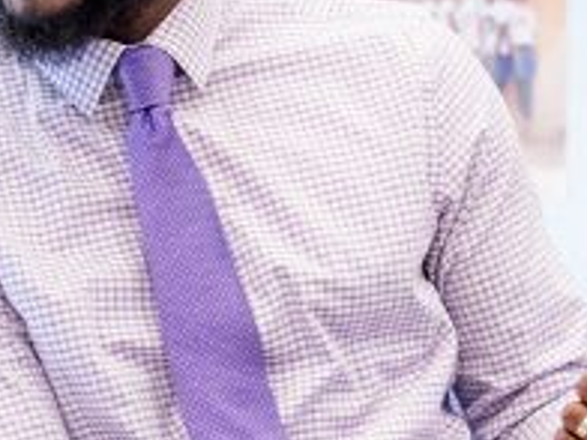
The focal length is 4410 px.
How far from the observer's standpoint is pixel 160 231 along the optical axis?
10.5ft

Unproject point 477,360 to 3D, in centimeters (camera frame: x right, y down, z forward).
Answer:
(14, 11, 339)

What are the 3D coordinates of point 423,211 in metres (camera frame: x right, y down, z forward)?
(0.10, -0.01, 3.30)

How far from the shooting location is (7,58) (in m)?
3.29

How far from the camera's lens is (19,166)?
10.8 ft

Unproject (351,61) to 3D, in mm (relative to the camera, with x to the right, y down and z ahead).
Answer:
(44, -120, 3346)

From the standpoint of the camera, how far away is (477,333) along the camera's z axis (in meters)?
3.38

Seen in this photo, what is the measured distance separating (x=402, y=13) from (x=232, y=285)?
13.7 inches

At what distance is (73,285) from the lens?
324cm

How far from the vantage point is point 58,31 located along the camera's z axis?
3.20 meters

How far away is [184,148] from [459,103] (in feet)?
0.81

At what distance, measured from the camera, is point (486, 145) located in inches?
133

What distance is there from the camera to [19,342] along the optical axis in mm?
3273

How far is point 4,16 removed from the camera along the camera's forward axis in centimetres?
324
